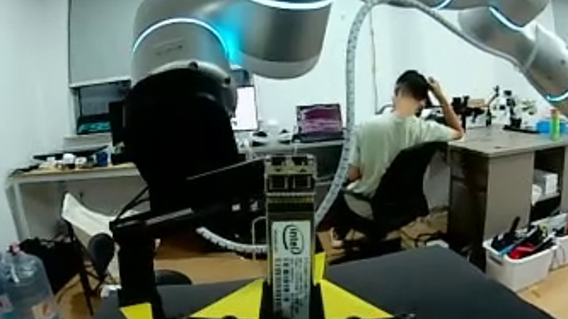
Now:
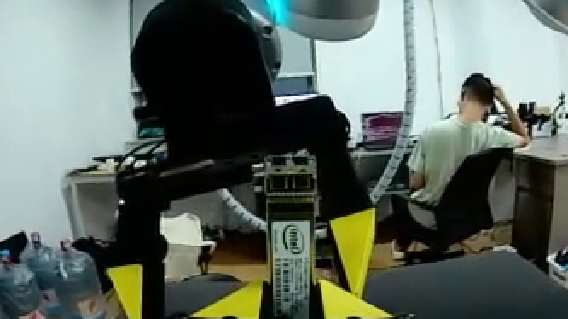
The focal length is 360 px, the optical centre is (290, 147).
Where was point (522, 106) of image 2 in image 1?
[456, 100]
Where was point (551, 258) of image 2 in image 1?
[487, 244]
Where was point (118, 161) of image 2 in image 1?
[59, 159]
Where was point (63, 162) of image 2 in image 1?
[5, 162]
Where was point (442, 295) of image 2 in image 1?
[381, 289]
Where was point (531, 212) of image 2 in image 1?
[465, 200]
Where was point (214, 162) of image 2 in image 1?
[192, 211]
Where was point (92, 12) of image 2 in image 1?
[32, 6]
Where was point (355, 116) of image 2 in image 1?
[292, 111]
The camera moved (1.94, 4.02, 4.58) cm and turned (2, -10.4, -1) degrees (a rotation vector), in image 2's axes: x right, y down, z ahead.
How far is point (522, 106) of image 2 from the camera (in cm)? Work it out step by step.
Match in image 1: (456, 100)
Lens distortion: too large to triangulate
Depth by eye ≈ 181.1 cm
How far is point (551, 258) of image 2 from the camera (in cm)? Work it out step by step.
Match in image 1: (487, 244)
Lens distortion: too large to triangulate
Depth by eye ≈ 143.1 cm
